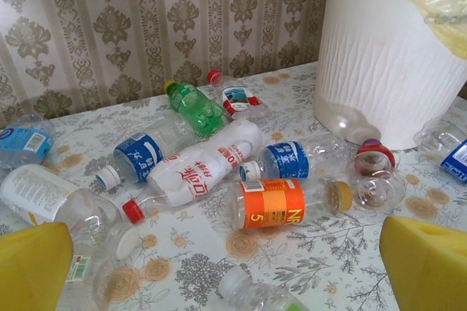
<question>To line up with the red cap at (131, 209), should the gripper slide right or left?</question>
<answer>Left.</answer>
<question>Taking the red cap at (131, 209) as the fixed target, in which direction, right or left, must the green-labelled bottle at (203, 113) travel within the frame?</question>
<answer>Left.</answer>
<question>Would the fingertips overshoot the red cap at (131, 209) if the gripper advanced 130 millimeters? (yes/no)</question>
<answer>No.</answer>
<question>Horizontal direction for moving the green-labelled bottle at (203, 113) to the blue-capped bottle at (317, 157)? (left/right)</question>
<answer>Right.</answer>
